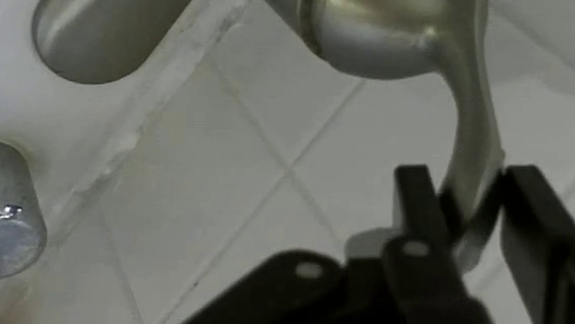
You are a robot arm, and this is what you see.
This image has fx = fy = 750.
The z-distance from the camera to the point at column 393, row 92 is 12.3 in.
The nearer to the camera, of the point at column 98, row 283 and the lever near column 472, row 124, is the lever near column 472, row 124.
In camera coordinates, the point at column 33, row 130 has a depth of 15.9 in.
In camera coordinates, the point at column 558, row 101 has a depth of 10.1 in.
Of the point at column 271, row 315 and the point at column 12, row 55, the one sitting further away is the point at column 12, row 55.
